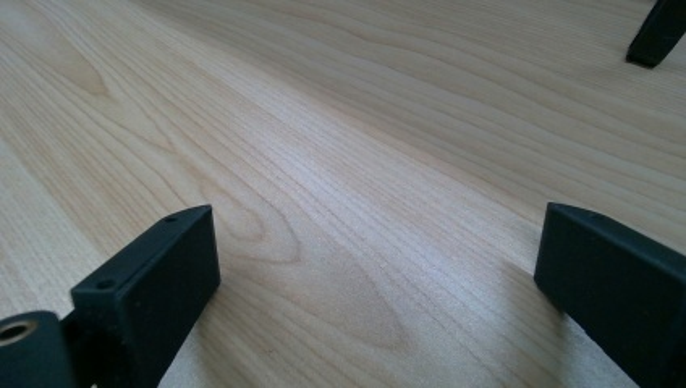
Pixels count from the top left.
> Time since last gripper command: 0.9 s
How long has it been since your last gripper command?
It has been 0.9 seconds since my last gripper command.
> The spot at <659, 31> vs the spot at pixel <175, 175>, which is nearer the lens?
The spot at pixel <175, 175>.
> Check which of the spot at pixel <93, 86> and the spot at pixel <503, 209> is farther from the camera.
The spot at pixel <93, 86>.
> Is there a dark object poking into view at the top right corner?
Yes, the end of a black object is visible in the top right corner.
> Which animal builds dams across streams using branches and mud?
The beaver
> Which is the more distant of the spot at pixel <160, 316> and the spot at pixel <335, 128>?
The spot at pixel <335, 128>.
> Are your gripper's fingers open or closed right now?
They are open.
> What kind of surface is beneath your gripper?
It is a flat, light-coloured surface with a wood-grain pattern.
